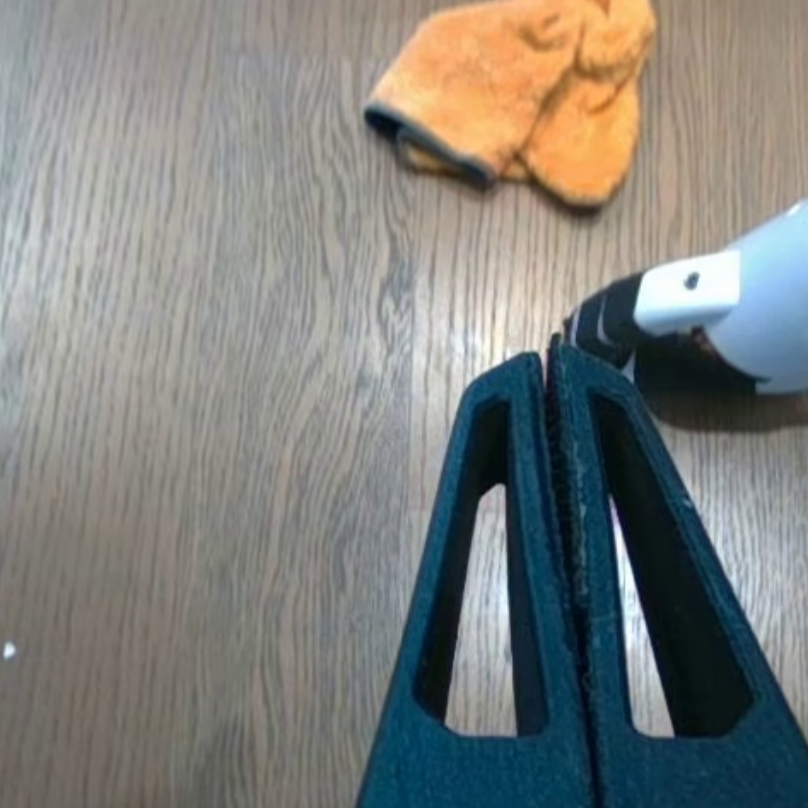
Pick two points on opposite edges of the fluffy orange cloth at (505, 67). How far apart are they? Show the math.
Physical size ≈ 14.7 cm
Endpoints: (406, 47), (635, 95)
Size in pixels = √((635 - 406)² + (95 - 47)²) = 234 px
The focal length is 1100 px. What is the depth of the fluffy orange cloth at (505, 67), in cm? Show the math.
Distance from the camera = focal length · physical size / size in pixels = 1100 · 14.7 / 234 = 69.1 cm
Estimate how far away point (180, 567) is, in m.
0.631
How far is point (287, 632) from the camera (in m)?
0.624
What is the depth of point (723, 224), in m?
0.692
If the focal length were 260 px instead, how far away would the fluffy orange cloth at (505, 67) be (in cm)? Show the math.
Distance from the camera = focal length · physical size / size in pixels = 260 · 14.7 / 234 = 16.3 cm
